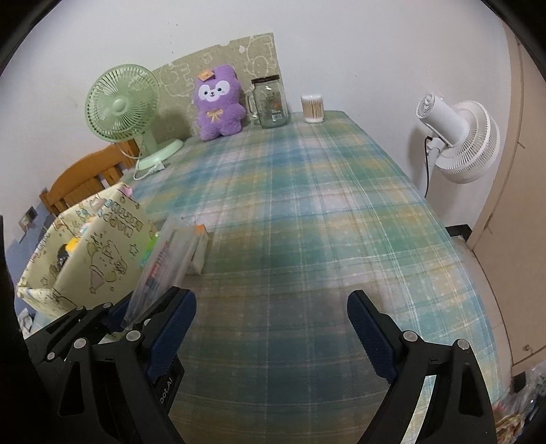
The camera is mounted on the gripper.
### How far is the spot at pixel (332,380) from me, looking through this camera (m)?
Depth: 0.118 metres.

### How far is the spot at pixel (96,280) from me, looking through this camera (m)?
Depth: 0.139 metres.

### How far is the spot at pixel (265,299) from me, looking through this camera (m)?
Depth: 0.177 metres.

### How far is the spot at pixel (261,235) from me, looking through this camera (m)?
Depth: 0.232 metres.

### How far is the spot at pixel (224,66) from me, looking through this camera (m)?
Depth: 0.450 metres.

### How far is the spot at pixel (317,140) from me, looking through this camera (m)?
Depth: 0.390 metres.

